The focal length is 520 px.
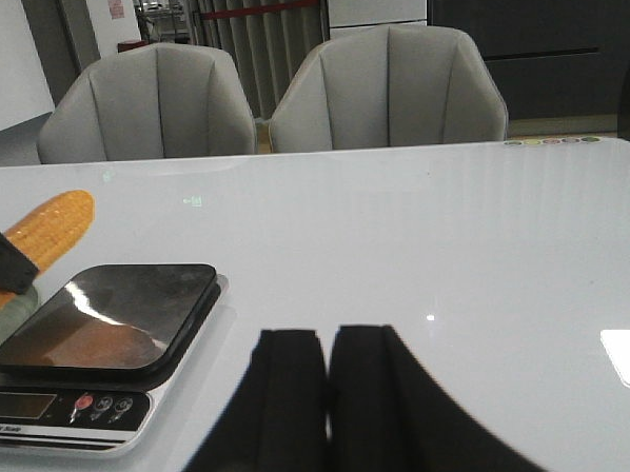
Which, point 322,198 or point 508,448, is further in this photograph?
point 322,198

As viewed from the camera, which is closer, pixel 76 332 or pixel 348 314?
pixel 76 332

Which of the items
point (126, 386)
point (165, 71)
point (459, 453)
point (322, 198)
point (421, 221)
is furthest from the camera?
point (165, 71)

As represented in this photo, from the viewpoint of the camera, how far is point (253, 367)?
10.5 centimetres

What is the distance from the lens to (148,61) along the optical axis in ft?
3.871

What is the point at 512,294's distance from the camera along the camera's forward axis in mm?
448

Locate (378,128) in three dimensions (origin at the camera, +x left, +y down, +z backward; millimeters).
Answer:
(-138, -235, -1122)

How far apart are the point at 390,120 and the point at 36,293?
0.817 metres

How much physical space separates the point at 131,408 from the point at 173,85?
964 mm

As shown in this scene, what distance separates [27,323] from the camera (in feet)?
1.369

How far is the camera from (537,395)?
0.346 m

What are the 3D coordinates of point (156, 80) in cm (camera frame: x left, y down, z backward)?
(36.3, -35.6, -118.7)

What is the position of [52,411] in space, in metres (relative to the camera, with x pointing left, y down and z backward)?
(0.172, 0.115, -0.346)

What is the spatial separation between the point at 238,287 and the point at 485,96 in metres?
0.672

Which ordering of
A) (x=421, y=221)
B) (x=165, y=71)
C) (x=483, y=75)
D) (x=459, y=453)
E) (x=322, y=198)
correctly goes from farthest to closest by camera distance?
(x=165, y=71), (x=483, y=75), (x=322, y=198), (x=421, y=221), (x=459, y=453)

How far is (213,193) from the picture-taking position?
2.454 ft

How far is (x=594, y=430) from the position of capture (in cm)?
31.7

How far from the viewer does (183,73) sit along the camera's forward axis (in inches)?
45.43

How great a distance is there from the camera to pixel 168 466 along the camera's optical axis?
0.323 m

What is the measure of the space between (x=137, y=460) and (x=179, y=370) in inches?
2.71

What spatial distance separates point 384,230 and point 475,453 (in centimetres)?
51.1

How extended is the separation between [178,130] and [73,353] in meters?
0.880

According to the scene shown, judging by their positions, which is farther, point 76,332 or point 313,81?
point 313,81
